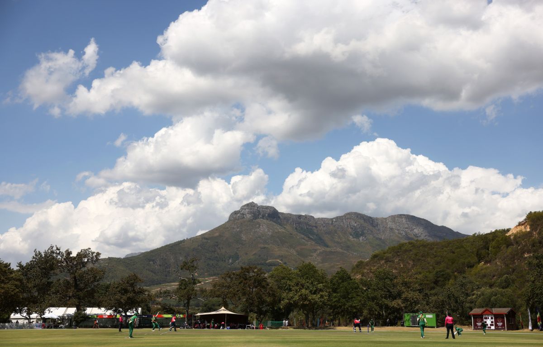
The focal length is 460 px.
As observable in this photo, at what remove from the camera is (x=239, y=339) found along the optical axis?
109 feet

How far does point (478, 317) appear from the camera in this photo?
75500 mm

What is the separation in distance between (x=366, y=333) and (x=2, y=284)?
61.6 meters

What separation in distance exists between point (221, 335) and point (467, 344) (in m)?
22.8

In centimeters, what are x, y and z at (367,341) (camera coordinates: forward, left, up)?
(3222, -673, -1175)

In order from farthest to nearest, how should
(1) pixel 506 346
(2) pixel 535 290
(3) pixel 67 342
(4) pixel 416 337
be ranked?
(2) pixel 535 290
(4) pixel 416 337
(3) pixel 67 342
(1) pixel 506 346

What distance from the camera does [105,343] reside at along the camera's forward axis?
2975cm

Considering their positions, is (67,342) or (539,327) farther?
(539,327)

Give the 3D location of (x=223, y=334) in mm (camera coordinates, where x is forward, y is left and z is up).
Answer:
(48281, 5053, -16844)

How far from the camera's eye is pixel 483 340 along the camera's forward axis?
34.0 meters

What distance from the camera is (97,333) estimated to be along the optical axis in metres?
49.5

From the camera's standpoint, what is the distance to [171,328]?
60.1m

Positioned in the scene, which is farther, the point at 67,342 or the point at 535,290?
the point at 535,290

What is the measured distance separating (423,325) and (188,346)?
22668 mm

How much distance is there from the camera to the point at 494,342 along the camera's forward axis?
3030cm

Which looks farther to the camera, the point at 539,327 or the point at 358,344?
the point at 539,327

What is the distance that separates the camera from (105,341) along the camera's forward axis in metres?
32.2

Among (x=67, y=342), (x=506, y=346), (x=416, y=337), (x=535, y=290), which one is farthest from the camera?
(x=535, y=290)

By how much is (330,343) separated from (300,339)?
21.1 feet

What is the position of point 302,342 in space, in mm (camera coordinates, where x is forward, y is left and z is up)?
(30812, -2044, -11325)

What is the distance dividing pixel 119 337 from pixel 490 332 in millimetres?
49256

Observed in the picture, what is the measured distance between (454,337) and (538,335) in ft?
47.2

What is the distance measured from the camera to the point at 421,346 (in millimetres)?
25859
